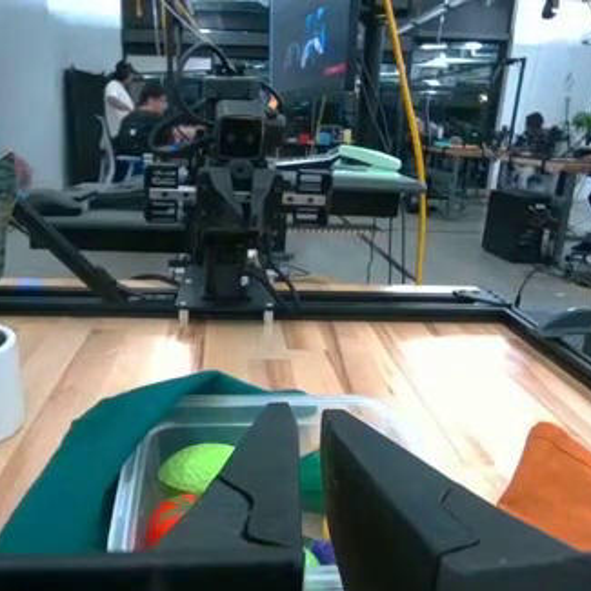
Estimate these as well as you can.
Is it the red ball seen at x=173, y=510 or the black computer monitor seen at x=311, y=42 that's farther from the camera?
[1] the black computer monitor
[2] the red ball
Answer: [1]
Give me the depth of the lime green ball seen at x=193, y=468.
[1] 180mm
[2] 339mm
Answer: [2]
